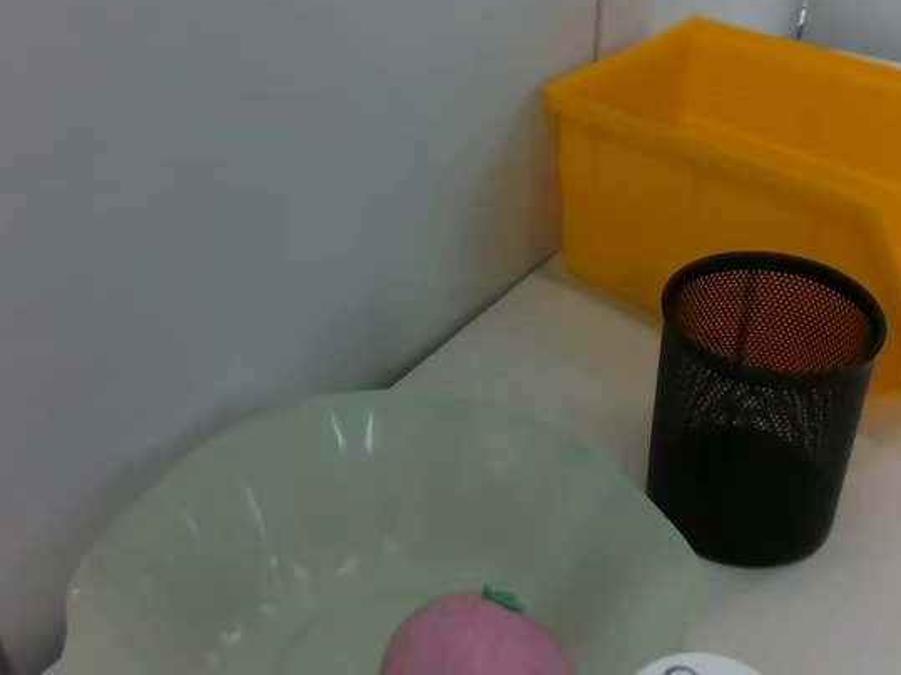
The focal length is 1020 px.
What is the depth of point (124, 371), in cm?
37.7
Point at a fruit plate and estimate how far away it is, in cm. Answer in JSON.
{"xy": [338, 517], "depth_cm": 42.0}
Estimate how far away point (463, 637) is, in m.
0.316
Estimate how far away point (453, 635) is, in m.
0.317
